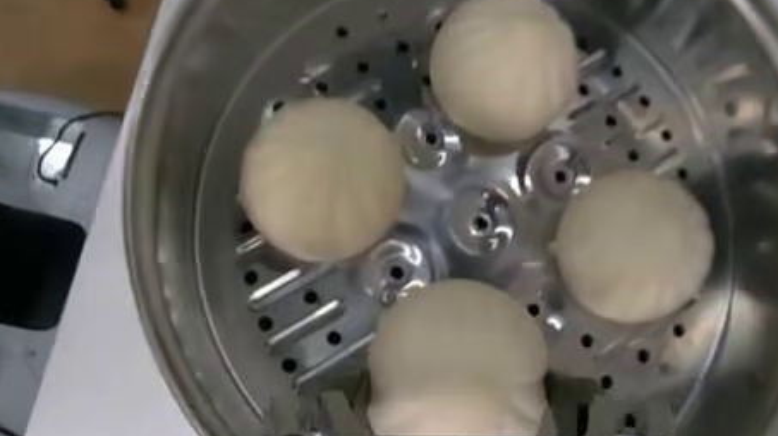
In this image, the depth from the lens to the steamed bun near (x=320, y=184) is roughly 0.247 m.
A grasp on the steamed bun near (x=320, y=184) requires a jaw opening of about 0.075 m.
